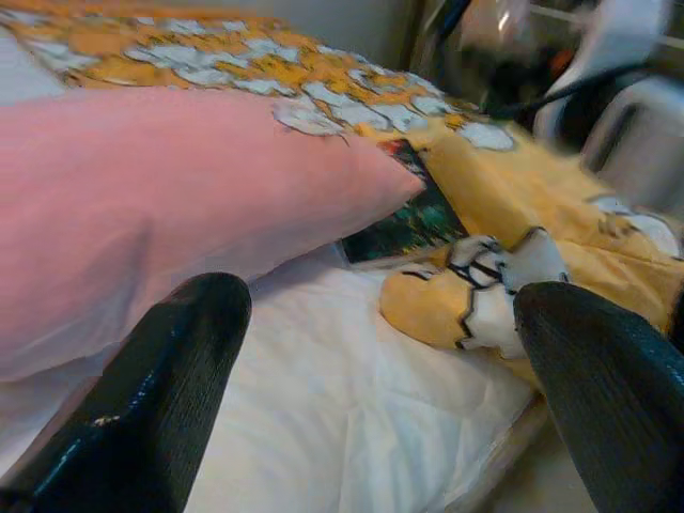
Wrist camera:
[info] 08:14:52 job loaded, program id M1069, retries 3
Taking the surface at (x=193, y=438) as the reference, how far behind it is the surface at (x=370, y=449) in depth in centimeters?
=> 24.9
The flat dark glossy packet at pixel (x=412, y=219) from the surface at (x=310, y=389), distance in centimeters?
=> 24.6
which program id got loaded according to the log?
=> M1069
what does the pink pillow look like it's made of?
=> soft fabric
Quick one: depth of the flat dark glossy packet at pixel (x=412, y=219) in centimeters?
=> 50.4
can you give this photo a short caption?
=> gripper reaching over a cozy bed
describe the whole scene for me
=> two dark gripper fingers reach in over a bed with a white sheet. a pink pillow lies on the left, and yellow-orange bedding with white cartoon shapes is bunched up at the back and right. a flat dark item with a colourful print sits partly tucked beside the pillow, and the background is blurry.
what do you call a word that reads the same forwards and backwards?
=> it's called a palindrome, like 'level'.
